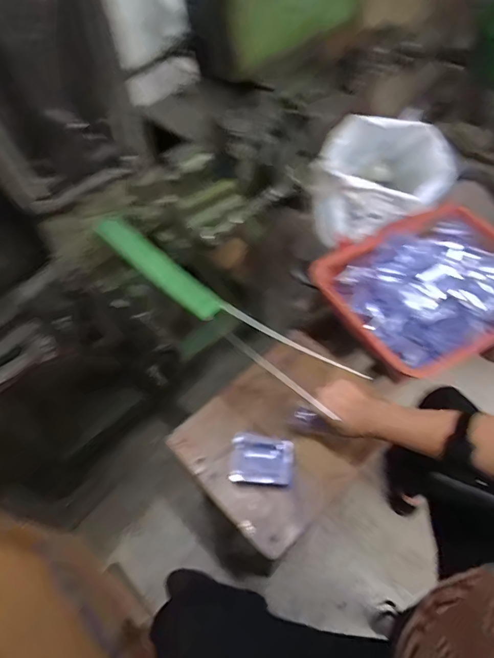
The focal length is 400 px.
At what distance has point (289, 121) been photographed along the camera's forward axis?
2.763 feet

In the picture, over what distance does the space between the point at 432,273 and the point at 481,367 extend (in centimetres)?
42.9

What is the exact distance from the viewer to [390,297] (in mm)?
984

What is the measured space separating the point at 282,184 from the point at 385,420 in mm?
536

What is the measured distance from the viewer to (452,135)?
85.59 inches

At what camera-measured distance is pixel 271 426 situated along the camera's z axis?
650mm

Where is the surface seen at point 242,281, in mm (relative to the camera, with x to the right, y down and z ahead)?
(-15, -146, 1233)

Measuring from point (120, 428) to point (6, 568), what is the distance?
61.2cm

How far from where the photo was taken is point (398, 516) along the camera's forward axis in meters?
0.995

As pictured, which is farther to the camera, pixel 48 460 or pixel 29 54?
pixel 48 460

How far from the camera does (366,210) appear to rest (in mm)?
1015

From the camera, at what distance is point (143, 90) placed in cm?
131.0

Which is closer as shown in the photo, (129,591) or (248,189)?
(248,189)

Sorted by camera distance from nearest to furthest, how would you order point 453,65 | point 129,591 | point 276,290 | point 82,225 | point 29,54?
1. point 29,54
2. point 82,225
3. point 129,591
4. point 276,290
5. point 453,65

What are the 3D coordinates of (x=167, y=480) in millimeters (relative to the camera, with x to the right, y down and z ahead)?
(-207, 398, 1056)

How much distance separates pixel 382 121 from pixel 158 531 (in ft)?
3.948

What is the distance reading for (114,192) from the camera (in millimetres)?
585

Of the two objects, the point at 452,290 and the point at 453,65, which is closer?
the point at 452,290

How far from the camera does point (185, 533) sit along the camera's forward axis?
3.279 ft

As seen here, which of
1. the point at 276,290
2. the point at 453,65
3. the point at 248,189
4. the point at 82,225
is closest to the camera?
the point at 82,225

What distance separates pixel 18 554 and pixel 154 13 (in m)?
1.374

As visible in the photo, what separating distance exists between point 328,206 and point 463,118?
60.17 inches

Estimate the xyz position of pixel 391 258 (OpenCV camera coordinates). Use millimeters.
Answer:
(365, -177, 1016)
